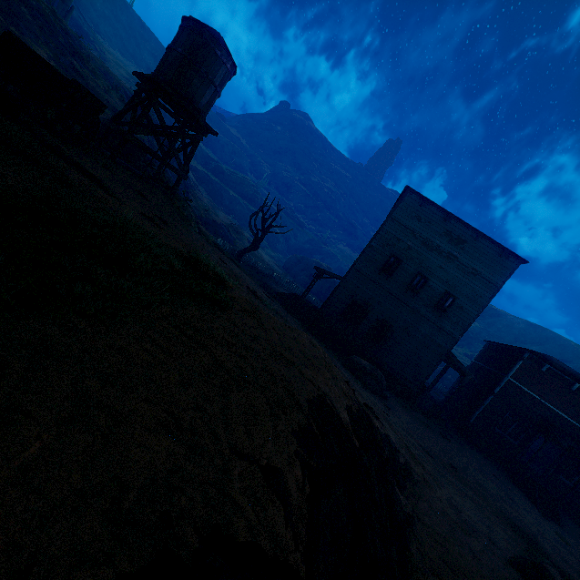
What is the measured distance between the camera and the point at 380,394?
50.9 feet

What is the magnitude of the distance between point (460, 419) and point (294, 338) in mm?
22080

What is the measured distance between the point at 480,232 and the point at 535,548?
14909 millimetres

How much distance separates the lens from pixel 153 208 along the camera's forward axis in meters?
9.89

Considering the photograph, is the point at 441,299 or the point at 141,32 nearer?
the point at 441,299

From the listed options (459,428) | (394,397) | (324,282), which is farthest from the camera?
(324,282)

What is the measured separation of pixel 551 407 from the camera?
1809cm

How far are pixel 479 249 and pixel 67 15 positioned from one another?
140ft

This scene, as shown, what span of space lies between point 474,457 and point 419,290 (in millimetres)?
9833

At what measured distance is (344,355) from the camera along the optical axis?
62.3 ft

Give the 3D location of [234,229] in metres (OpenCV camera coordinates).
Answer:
(-7.26, -7.84, 37.86)

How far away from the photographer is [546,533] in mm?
12411

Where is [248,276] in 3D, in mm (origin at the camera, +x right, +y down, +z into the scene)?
(-2295, -756, 15843)

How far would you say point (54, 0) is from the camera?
27.6 meters

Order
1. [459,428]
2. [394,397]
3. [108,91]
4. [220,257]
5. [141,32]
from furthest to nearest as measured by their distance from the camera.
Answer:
[141,32], [108,91], [459,428], [394,397], [220,257]

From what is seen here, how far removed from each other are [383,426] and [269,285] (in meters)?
18.6

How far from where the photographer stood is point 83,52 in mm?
22120

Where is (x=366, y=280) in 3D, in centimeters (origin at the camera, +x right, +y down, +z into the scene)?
(500, -61, 1914)

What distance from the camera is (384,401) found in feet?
49.7

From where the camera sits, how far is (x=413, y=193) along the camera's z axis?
60.8 feet

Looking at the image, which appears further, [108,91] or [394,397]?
[108,91]

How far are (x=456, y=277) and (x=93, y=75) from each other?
29547mm
